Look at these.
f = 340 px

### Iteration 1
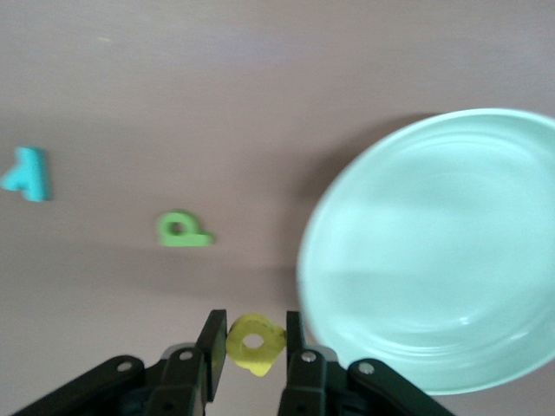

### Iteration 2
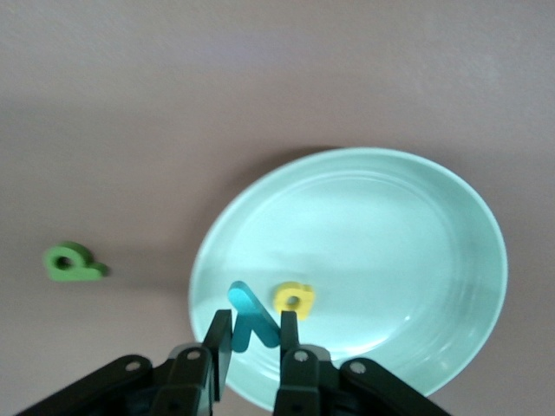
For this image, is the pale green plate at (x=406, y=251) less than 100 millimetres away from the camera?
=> Nope.
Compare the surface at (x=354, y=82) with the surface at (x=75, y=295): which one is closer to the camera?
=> The surface at (x=354, y=82).
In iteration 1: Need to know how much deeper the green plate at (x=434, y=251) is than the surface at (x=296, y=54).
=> 34 millimetres.
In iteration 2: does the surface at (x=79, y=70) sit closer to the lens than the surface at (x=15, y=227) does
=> Yep.
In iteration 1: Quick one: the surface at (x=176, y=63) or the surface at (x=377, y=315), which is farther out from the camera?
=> The surface at (x=377, y=315).
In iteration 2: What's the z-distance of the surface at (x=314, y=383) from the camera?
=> 101 millimetres.
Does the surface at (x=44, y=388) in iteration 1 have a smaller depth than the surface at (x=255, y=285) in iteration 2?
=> Nope.
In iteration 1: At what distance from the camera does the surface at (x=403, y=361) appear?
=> 248 millimetres.
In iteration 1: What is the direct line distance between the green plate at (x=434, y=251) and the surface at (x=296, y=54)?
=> 155 millimetres.
